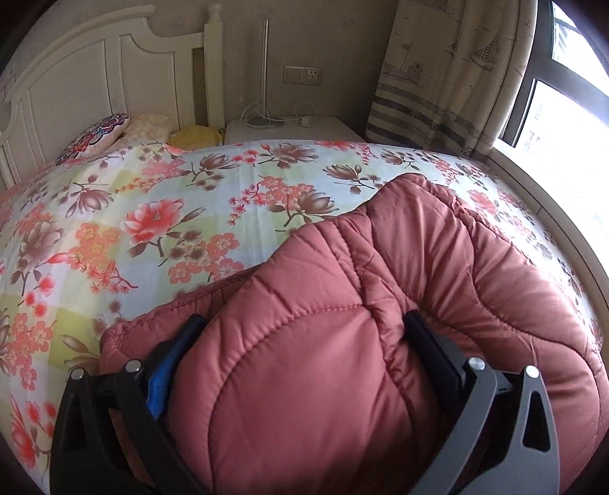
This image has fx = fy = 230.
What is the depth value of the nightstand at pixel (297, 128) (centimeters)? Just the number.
86.0
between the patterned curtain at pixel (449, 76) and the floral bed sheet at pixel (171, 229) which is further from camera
patterned curtain
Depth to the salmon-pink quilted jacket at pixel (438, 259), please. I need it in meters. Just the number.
0.117
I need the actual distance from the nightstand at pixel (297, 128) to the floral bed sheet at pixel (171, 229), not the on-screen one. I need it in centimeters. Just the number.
80.0
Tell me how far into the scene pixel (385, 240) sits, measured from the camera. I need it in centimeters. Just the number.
12.4
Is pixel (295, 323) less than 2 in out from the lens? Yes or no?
no
